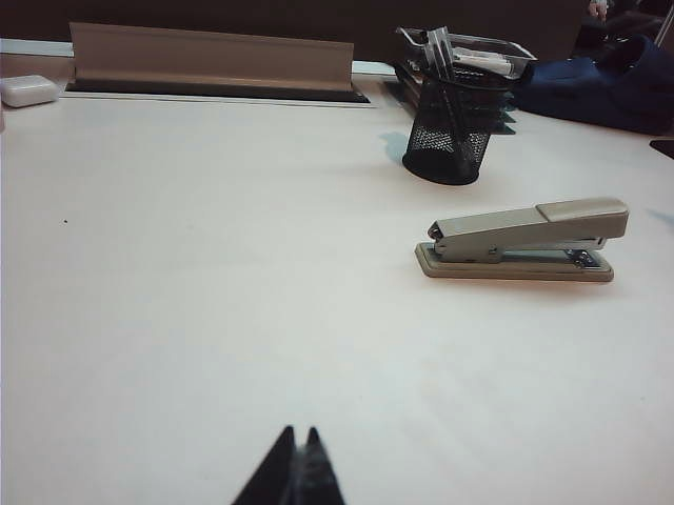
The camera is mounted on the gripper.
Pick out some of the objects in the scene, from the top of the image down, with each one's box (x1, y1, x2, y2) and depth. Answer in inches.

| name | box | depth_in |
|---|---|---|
| black mesh pen holder | [402, 72, 510, 185] | 18.0 |
| white eraser | [0, 75, 59, 107] | 19.4 |
| beige stapler | [416, 198, 629, 282] | 14.0 |

